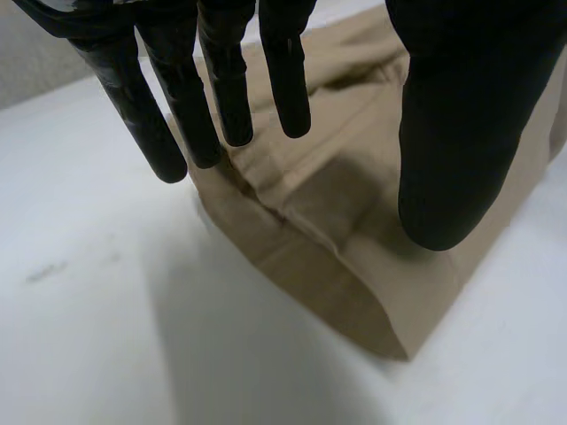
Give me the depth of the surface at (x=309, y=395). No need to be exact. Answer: about 13 centimetres
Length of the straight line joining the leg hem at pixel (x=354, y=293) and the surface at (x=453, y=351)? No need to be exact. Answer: about 4 centimetres
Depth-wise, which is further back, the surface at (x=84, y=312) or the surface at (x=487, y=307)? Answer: the surface at (x=84, y=312)
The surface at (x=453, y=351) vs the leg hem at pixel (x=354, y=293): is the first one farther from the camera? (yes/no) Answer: no
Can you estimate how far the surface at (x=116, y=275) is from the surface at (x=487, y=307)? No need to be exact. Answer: about 19 centimetres
